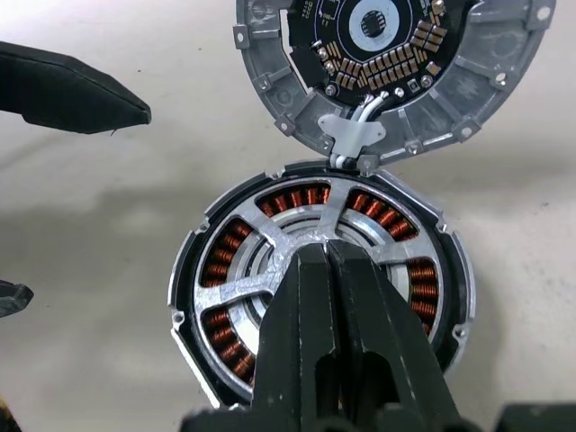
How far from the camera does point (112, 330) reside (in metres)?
0.141

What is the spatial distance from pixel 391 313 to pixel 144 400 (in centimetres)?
10.4

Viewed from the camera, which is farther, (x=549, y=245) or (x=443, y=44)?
(x=549, y=245)

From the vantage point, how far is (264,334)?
66 mm

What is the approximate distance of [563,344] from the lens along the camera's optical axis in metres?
0.113

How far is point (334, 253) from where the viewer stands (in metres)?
0.091

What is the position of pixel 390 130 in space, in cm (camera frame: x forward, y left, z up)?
(11.3, -3.4, 2.8)

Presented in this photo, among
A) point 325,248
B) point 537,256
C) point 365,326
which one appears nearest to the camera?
point 365,326

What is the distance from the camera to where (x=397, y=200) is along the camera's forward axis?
11.0 cm

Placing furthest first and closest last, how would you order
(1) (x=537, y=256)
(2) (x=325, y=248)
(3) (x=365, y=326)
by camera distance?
1. (1) (x=537, y=256)
2. (2) (x=325, y=248)
3. (3) (x=365, y=326)

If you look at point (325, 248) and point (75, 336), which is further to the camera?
point (75, 336)

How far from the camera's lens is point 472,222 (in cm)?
14.4

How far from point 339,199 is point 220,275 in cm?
4.5

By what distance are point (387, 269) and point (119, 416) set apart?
10.8 centimetres

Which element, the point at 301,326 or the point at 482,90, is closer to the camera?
the point at 301,326

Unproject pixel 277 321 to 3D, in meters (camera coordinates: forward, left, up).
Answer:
(0.068, 0.002, -0.021)

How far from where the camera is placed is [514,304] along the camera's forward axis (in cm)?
12.3

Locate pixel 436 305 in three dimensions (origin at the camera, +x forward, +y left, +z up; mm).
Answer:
(98, -42, -25)

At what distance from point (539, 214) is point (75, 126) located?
0.600 ft

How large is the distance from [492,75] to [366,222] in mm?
54

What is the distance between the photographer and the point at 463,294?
0.325 feet

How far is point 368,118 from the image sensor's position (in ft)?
0.368
